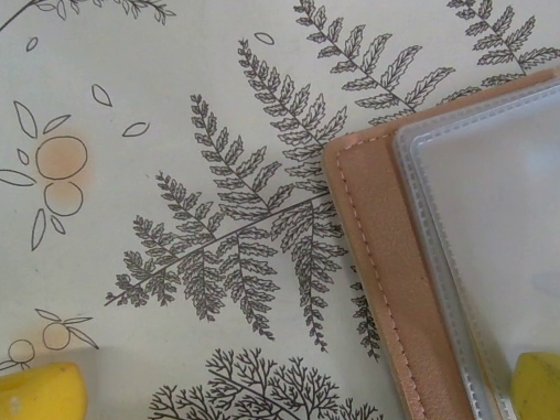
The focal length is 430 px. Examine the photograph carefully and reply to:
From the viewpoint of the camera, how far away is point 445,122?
0.341ft

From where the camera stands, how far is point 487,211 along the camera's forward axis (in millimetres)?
103

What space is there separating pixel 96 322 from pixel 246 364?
0.038 m

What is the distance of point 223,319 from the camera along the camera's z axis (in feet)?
0.337

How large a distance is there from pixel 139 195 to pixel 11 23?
55 millimetres

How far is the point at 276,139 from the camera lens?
106 millimetres

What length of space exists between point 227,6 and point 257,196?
0.049 meters

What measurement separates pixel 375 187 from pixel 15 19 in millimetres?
99

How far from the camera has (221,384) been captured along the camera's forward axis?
0.102 m

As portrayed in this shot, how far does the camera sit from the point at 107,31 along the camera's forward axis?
0.109 meters

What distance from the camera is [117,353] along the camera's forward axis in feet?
0.337

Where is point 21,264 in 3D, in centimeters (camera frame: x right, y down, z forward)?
(-6.3, 1.3, 10.5)

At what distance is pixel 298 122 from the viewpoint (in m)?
0.106

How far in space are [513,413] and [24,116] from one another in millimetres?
138

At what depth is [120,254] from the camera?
10.5 centimetres

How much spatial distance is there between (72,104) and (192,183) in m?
0.036

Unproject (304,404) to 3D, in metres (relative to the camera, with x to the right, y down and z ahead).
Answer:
(0.006, 0.046, 0.101)

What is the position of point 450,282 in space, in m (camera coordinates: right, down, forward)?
(0.041, 0.018, 0.102)
